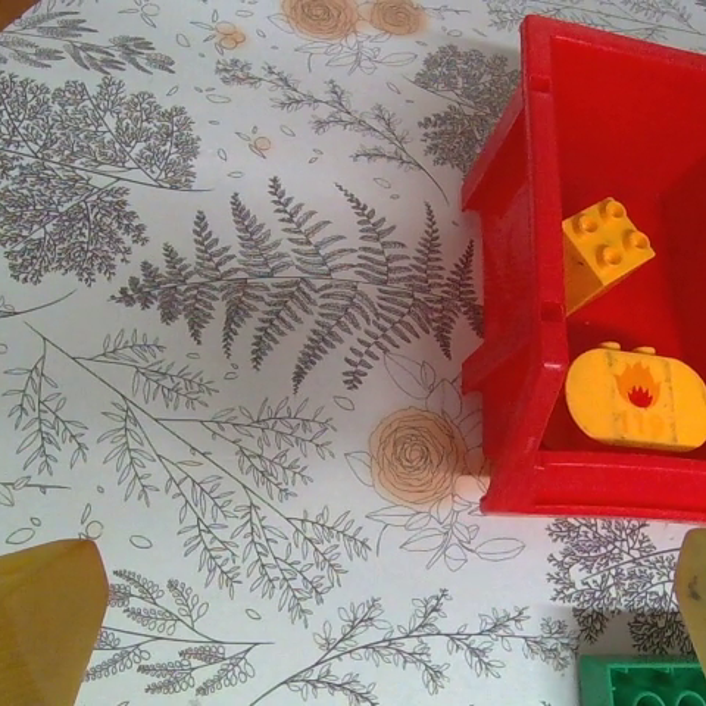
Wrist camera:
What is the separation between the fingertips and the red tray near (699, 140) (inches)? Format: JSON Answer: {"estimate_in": 9.9}
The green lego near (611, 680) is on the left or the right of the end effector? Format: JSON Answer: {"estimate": "right"}
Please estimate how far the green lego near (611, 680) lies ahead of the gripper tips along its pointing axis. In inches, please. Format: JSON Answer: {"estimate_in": 2.3}
